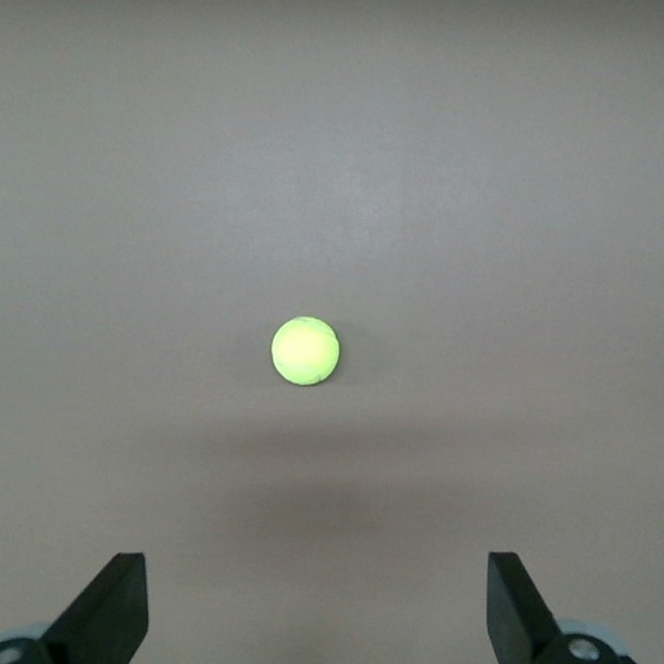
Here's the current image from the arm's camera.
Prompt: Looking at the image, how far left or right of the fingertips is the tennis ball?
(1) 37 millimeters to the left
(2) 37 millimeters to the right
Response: 1

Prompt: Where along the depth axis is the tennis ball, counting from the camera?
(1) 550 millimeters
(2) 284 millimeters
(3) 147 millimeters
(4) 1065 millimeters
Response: 1

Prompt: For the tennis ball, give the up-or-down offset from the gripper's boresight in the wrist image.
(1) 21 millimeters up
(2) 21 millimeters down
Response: 1

